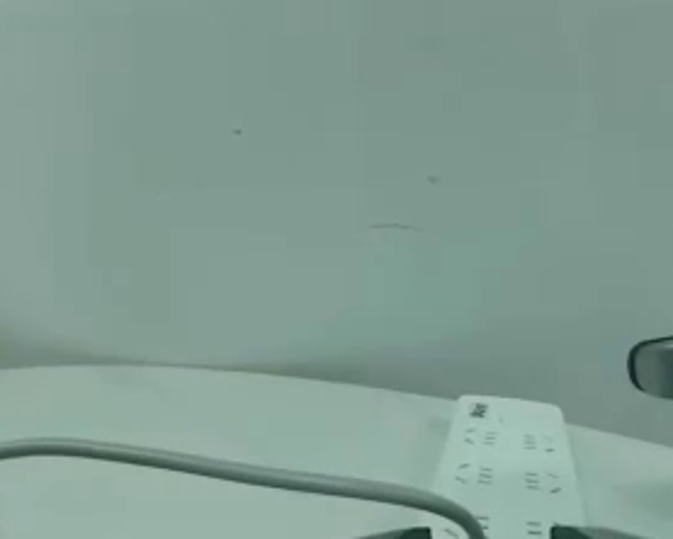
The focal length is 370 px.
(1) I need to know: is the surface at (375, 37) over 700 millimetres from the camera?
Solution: no
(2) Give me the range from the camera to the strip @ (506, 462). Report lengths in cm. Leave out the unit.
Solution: 19.0
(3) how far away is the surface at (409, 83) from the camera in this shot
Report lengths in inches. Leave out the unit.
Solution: 13.6
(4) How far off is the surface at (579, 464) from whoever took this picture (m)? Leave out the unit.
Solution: 0.202
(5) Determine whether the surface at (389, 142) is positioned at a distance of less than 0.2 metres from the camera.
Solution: no
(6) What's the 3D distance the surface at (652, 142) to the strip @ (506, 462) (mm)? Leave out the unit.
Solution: 370
